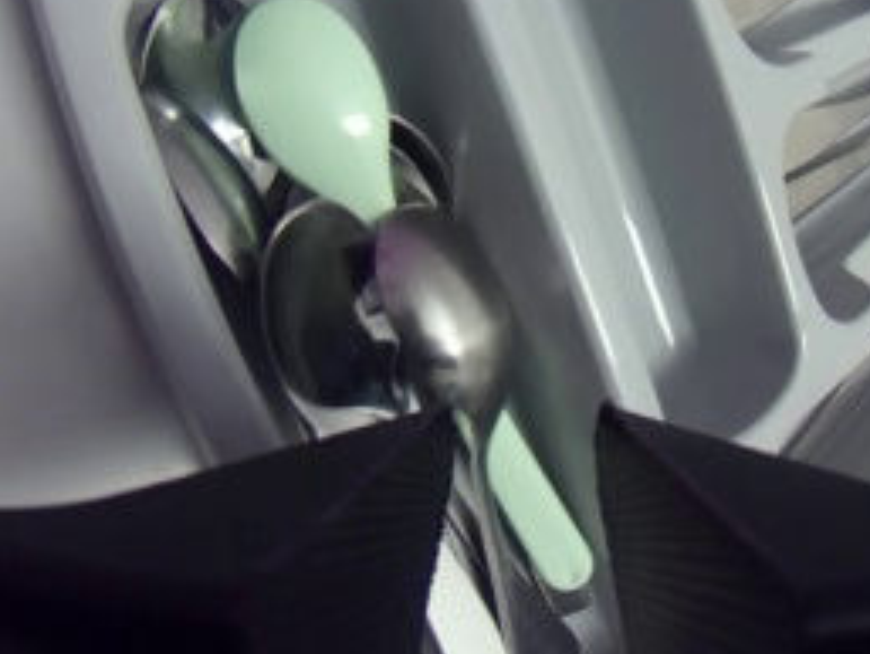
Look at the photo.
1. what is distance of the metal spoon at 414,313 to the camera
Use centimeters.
about 13.2 cm
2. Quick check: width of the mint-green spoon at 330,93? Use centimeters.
about 2.5 cm
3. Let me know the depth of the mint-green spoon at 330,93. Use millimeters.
about 130 mm
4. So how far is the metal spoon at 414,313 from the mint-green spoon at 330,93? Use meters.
about 0.041 m
